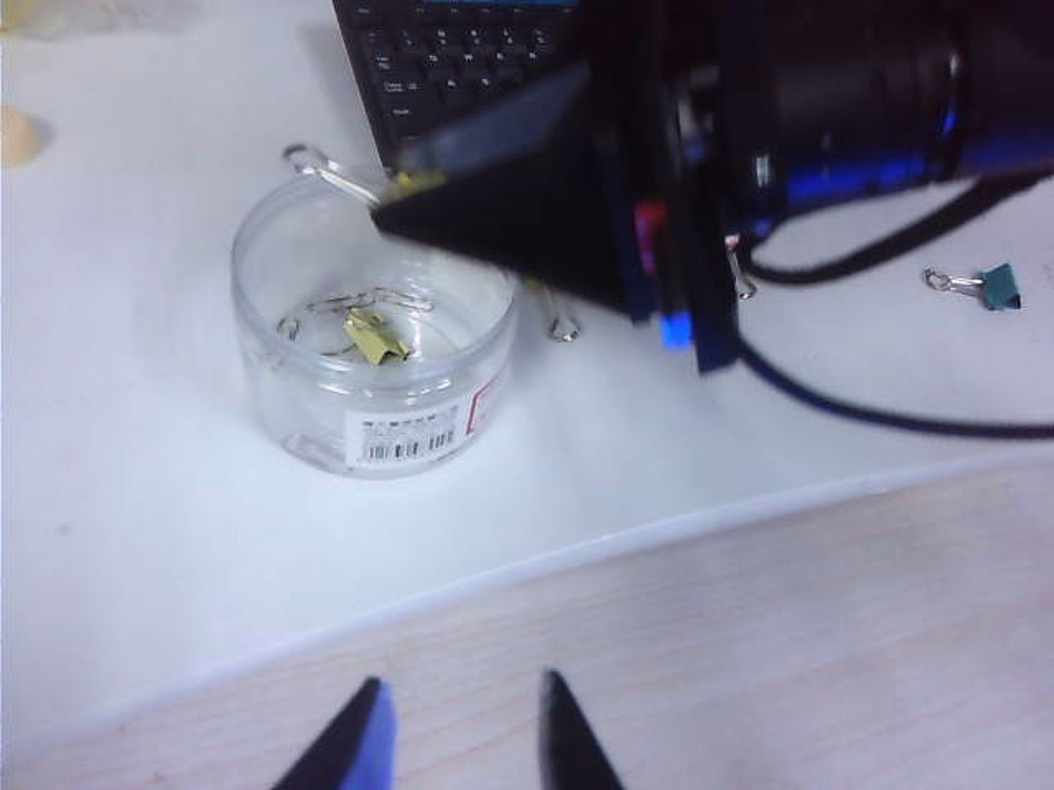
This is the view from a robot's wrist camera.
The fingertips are 157 millimetres off the table.
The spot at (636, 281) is 123 millimetres above the table.
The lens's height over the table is 256 millimetres.
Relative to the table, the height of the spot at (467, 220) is 111 millimetres.
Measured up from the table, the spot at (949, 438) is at 0 millimetres.
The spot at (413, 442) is 26 millimetres above the table.
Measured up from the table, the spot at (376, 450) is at 23 millimetres.
